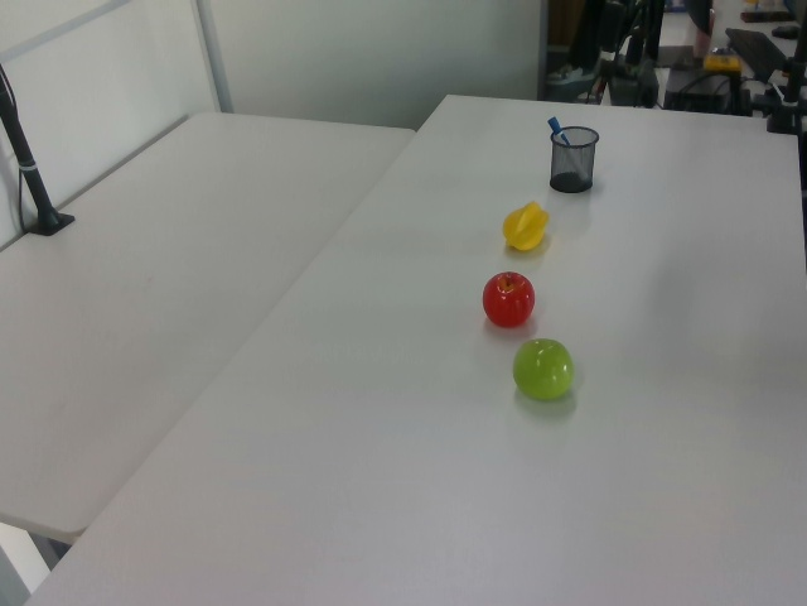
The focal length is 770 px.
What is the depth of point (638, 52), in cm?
114.6
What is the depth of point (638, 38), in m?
1.14
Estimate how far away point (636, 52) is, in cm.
114.8
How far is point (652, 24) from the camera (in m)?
1.14
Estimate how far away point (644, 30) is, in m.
1.12
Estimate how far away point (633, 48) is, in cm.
114.8
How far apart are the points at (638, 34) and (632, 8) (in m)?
0.09
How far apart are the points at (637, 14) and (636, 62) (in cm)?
10.6
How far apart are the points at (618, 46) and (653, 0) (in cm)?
11.9
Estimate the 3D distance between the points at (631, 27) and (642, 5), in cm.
4.7
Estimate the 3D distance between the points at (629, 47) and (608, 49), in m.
0.11
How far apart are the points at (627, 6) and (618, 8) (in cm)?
2.7
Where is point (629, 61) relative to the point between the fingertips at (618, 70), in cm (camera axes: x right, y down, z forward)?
2.5, -2.2, 2.9
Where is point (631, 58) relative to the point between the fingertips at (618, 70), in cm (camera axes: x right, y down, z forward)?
2.6, -2.5, 2.6
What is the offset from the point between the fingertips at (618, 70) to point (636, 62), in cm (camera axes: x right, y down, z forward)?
3.3, -1.9, 2.4
